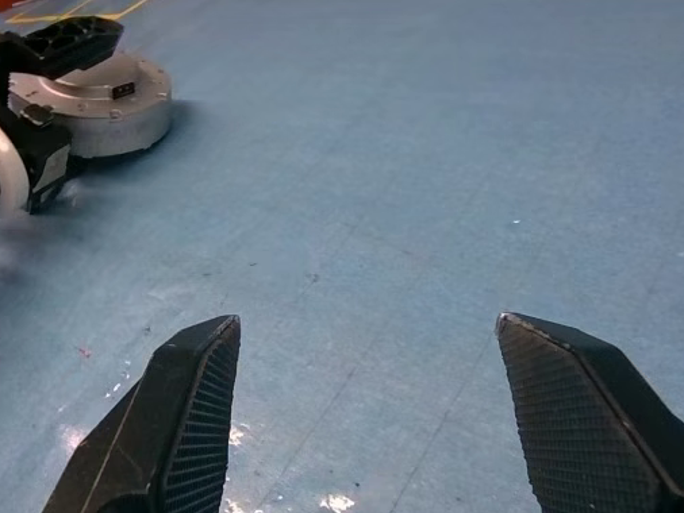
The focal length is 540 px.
Who's farther from the camera here, the motor housing seen at <120, 119> or point <218, 49>? Answer: point <218, 49>
What's the camera's distance to the flat grey lid seen at <87, 85>, in m? Number only. Answer: 0.288
Say whether point <357, 321> is located less than 0.1 metres from the camera that shot this. Answer: No.
How far does the camera sit from point <145, 131>, in m? Number only. Answer: 0.307
